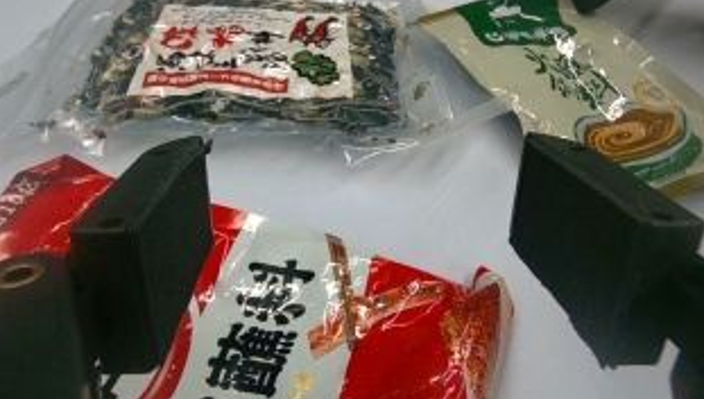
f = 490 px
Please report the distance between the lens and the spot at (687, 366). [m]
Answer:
Somewhere near 0.072 m.
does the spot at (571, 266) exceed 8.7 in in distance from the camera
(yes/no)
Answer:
no
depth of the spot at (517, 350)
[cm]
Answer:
Around 18.9 cm.
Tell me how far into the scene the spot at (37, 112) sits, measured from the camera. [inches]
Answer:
Somewhere near 9.2 in.
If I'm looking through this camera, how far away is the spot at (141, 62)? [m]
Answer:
Roughly 0.270 m.
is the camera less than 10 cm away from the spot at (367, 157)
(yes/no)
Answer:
no
